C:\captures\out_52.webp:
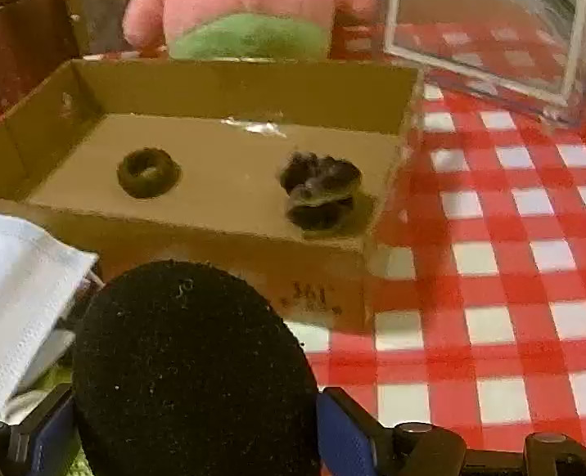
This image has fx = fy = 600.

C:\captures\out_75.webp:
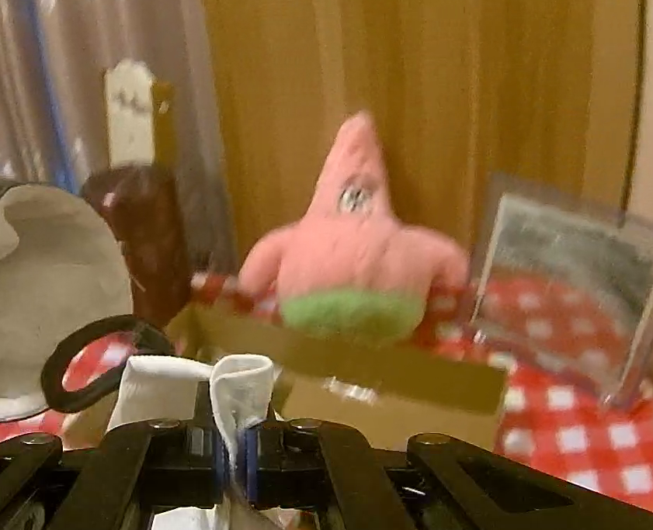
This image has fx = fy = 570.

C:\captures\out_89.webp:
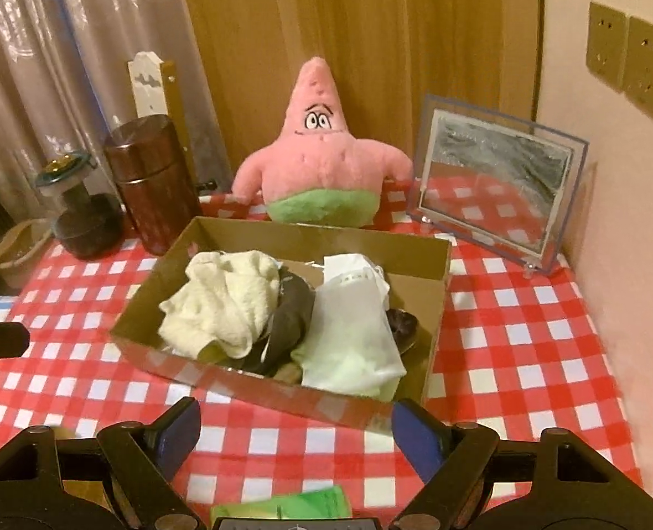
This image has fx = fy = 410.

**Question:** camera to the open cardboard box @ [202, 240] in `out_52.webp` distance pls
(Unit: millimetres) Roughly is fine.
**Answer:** 335 mm

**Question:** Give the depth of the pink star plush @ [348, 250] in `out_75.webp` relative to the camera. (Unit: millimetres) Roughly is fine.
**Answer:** 570 mm

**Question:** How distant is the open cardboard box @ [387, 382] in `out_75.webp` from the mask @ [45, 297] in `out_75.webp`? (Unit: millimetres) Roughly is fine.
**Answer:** 405 mm

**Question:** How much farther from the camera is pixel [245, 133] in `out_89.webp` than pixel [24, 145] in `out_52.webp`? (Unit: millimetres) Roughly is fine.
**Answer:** 133 mm

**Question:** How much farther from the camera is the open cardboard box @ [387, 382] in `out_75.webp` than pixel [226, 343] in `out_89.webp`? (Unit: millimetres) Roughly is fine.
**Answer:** 167 mm

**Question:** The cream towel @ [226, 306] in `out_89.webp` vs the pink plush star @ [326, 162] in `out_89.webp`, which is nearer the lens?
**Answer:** the cream towel

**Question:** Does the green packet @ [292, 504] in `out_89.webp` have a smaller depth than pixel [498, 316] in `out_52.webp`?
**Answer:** yep

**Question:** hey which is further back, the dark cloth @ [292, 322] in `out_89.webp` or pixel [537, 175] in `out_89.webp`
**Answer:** pixel [537, 175] in `out_89.webp`

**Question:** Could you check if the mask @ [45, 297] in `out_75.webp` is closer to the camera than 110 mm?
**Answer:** nope

